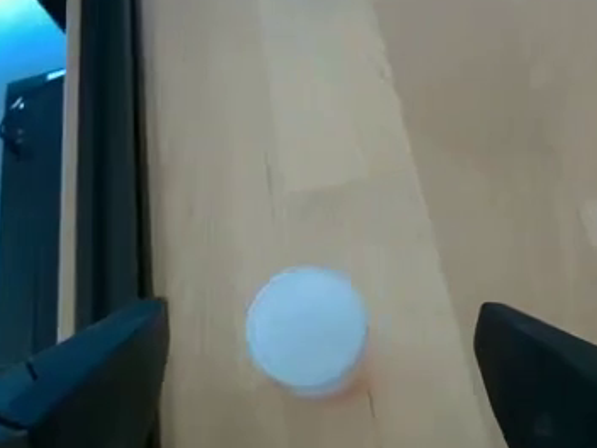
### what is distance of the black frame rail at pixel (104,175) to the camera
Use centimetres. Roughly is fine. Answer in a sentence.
From the viewpoint of this photo, the black frame rail at pixel (104,175) is 19 cm away.

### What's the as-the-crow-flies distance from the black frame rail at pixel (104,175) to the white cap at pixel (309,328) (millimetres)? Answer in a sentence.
The black frame rail at pixel (104,175) and the white cap at pixel (309,328) are 111 mm apart.

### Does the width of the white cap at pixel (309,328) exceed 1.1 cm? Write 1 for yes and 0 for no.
1

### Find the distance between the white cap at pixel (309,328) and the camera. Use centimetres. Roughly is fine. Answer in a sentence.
The white cap at pixel (309,328) lies at roughly 12 cm from the camera.

